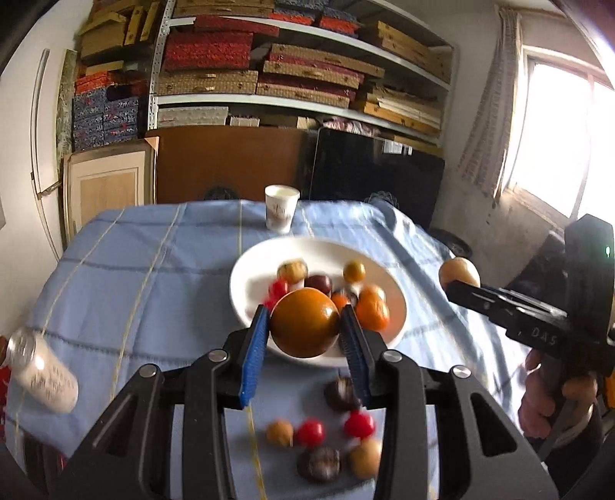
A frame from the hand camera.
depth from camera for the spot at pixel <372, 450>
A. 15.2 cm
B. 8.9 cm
A
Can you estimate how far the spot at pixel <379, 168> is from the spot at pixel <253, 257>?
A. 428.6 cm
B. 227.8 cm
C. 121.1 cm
C
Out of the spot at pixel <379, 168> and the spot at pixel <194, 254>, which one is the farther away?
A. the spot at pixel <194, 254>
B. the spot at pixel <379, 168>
B
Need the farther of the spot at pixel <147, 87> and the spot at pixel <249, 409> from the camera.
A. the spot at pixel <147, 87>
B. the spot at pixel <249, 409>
A
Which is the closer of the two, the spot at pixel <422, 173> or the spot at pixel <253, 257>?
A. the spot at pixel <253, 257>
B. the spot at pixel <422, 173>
A
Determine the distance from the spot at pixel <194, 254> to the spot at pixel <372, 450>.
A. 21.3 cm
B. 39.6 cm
B
